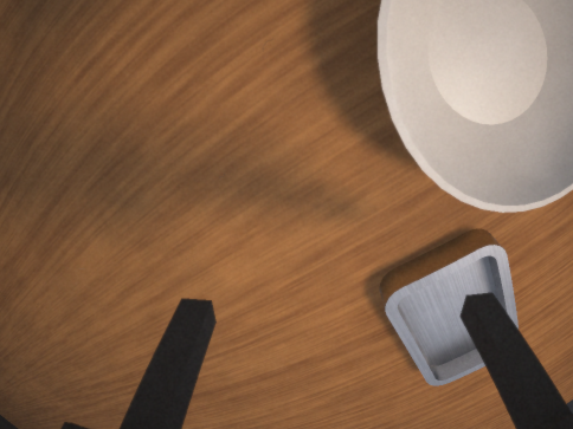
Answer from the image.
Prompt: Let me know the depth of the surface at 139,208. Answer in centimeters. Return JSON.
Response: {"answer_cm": 16.4}

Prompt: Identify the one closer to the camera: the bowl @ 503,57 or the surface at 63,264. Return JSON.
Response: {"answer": "bowl @ 503,57"}

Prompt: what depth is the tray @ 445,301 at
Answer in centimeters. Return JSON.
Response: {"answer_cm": 18.1}

